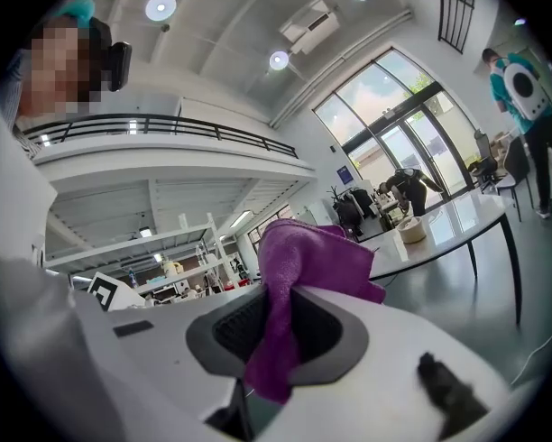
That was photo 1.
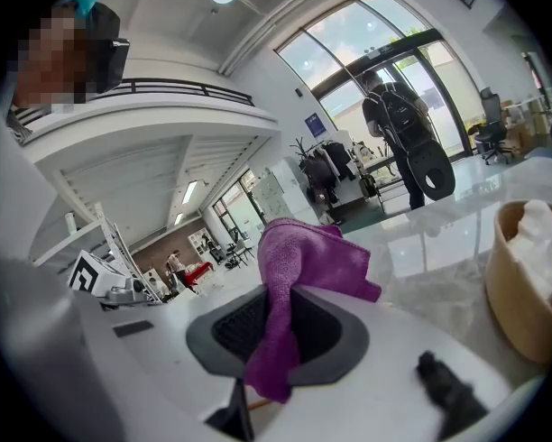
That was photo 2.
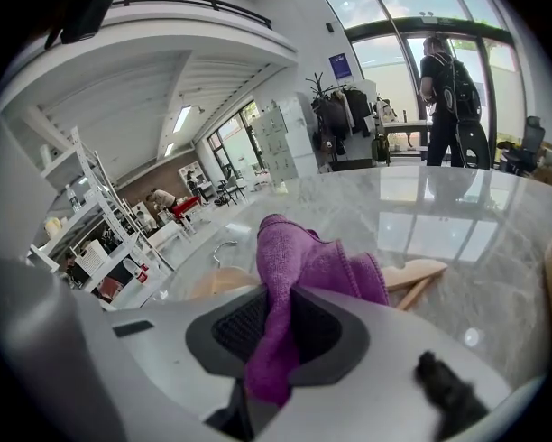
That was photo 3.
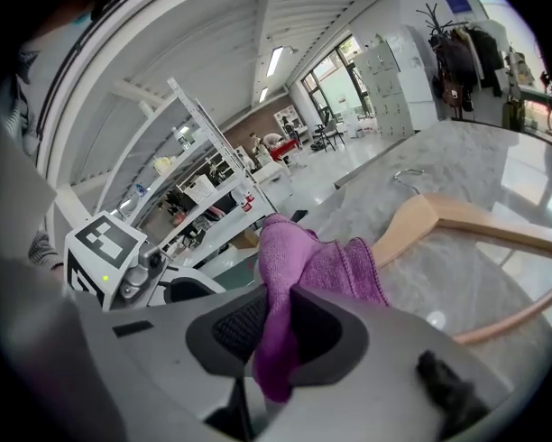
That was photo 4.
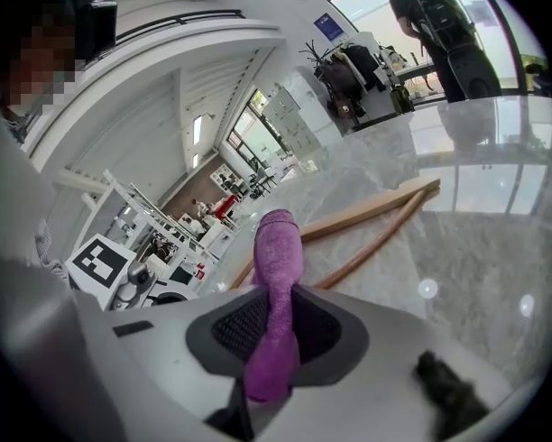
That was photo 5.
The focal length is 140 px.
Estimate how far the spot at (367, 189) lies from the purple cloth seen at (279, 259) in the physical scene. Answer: 0.15 meters
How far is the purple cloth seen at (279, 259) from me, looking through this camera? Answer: The camera is 0.10 meters from the purple cloth seen at (279, 259).
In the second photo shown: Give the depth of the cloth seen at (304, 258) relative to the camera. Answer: The cloth seen at (304, 258) sits about 0.11 meters away.
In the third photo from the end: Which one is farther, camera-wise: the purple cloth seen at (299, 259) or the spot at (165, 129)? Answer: The spot at (165, 129) is deeper.
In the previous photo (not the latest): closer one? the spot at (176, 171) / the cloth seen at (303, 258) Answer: The cloth seen at (303, 258) is the nearer one.
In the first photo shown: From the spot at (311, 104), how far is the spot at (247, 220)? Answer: Around 5.23 meters.
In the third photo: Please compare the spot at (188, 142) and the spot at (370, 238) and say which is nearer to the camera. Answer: I'd say the spot at (370, 238).
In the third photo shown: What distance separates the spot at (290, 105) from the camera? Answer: I'd say 2.11 meters.
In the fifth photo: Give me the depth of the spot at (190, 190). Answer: Maybe 5.10 meters.
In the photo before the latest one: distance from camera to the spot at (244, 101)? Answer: About 4.02 meters from the camera.
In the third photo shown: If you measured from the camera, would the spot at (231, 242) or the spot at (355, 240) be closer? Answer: It's the spot at (355, 240).
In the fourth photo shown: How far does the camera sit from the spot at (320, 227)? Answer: The camera is 0.19 meters from the spot at (320, 227).
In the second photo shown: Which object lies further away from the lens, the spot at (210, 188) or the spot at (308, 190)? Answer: I'd go with the spot at (210, 188).
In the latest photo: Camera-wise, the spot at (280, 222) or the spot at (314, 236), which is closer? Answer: The spot at (280, 222), it seems.
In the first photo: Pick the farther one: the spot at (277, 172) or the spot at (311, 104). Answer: the spot at (311, 104)
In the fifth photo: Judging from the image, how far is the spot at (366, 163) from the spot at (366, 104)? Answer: I'd say 2.83 meters.
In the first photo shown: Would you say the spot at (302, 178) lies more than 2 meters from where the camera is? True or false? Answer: True.
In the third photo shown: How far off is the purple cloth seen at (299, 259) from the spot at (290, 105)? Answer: Around 3.00 meters, point to point.
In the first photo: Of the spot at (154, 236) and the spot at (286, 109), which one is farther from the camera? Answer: The spot at (286, 109) lies farther out.
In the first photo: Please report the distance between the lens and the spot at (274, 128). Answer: Roughly 4.38 meters.
